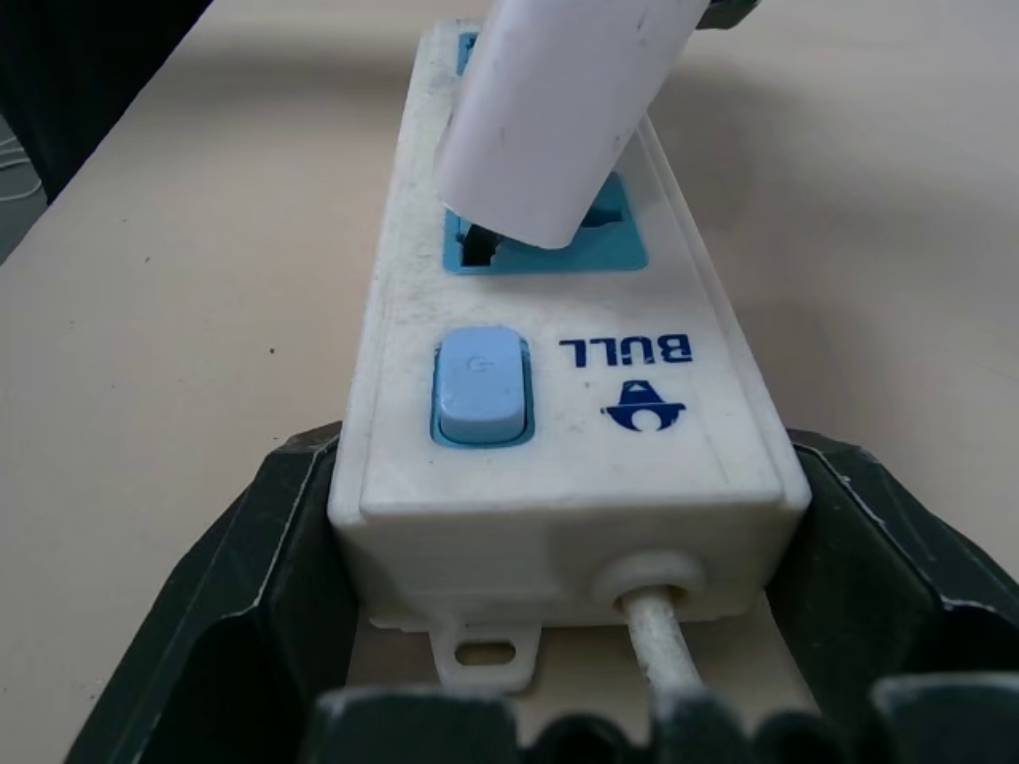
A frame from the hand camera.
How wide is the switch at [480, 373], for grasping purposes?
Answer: 1 centimeter.
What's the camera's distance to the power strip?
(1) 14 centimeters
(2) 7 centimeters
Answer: (2) 7 centimeters
